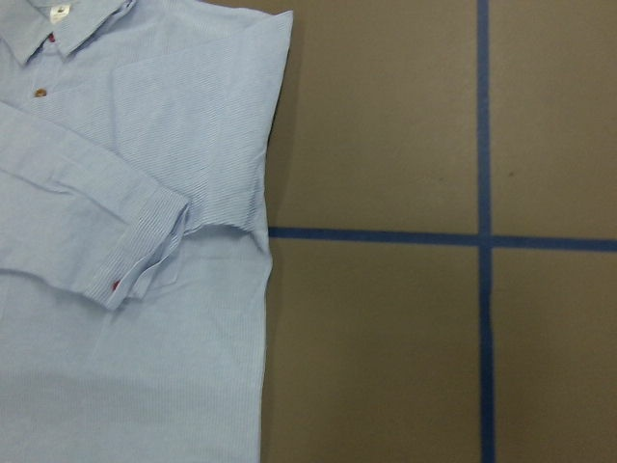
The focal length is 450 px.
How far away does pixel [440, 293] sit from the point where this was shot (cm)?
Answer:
34 cm
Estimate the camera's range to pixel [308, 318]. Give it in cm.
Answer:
36 cm
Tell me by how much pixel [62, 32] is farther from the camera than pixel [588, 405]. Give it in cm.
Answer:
19 cm
